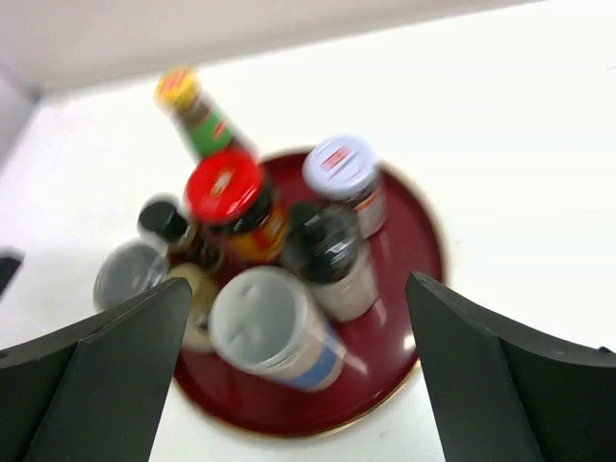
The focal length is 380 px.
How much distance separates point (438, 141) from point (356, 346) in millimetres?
246

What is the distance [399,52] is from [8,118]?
0.74 metres

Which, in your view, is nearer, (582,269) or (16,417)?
(16,417)

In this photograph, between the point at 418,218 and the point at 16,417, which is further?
the point at 418,218

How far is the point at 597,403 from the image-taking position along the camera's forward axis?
5.1 cm

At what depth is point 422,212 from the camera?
0.38 metres

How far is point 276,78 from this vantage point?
0.56m

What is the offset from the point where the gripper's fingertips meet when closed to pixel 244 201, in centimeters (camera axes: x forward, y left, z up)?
(13.4, 4.3, 4.4)

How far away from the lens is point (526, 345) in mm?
76

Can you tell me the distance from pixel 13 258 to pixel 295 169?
0.945 ft

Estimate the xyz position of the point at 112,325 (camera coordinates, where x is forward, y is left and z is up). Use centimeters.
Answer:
(9.3, 4.9, -2.3)

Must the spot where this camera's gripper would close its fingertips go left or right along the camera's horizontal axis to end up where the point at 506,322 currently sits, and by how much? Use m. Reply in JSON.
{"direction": "right", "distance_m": 0.053}

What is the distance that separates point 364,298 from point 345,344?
0.05m

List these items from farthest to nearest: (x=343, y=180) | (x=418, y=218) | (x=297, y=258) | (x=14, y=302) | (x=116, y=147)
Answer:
(x=116, y=147)
(x=14, y=302)
(x=418, y=218)
(x=343, y=180)
(x=297, y=258)

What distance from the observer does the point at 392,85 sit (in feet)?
1.60

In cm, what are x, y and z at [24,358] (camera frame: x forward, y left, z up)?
(7.1, 5.4, -2.4)

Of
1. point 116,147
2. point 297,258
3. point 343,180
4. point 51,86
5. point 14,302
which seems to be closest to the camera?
point 297,258

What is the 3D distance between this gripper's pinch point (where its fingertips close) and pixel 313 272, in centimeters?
12.1

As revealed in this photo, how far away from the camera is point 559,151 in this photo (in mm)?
383

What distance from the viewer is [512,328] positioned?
0.287ft

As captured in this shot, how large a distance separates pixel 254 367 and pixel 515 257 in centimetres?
26.7

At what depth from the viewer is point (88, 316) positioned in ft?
1.46

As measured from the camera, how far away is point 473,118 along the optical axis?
0.43 m

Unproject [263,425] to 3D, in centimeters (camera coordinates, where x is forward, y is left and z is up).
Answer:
(32.7, 4.0, -16.7)

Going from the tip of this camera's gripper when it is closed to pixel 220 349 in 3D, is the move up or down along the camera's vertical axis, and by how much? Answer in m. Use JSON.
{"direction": "down", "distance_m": 0.044}

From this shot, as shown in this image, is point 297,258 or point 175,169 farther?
point 175,169

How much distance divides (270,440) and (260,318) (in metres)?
0.15
